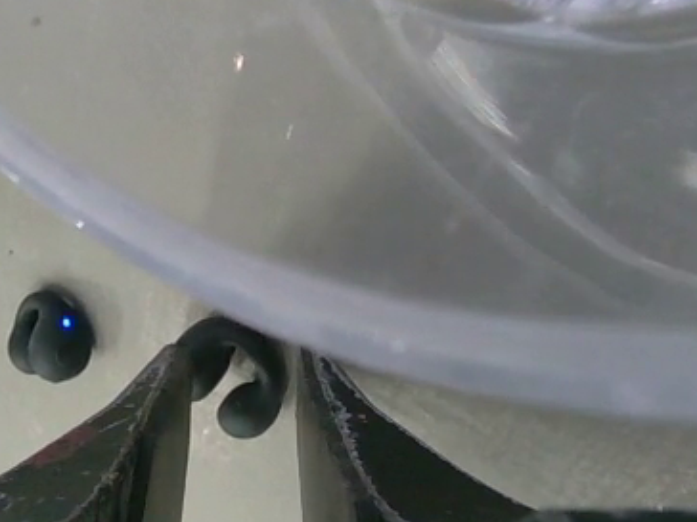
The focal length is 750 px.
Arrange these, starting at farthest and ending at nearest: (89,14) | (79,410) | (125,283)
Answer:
(79,410), (125,283), (89,14)

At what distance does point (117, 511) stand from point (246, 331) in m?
0.086

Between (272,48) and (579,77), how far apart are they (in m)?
0.051

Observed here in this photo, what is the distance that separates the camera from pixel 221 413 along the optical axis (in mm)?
159

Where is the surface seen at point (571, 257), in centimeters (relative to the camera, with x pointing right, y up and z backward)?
(3.4, 0.1, -12.0)

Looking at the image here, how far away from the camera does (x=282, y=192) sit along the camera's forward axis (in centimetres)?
14.0

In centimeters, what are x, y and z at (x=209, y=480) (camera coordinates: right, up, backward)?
(-3.5, -5.6, -18.7)

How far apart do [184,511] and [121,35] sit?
125 mm

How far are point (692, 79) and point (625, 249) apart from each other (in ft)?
0.085

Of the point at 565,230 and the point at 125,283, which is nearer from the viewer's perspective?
the point at 565,230

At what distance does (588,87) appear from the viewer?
0.109 m

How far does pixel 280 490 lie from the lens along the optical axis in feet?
0.576

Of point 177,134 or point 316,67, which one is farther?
point 177,134

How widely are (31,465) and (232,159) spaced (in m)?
0.075

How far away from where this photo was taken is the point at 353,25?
0.395 ft

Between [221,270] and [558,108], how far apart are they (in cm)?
7.5

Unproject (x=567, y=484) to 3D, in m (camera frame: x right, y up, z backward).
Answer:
(0.038, -0.040, -0.138)

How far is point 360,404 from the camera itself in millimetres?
110

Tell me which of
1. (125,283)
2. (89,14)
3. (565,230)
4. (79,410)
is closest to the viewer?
(565,230)

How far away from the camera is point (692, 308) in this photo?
116 millimetres

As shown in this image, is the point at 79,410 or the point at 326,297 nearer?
the point at 326,297

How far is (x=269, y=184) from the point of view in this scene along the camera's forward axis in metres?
0.141

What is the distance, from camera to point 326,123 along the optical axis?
130mm
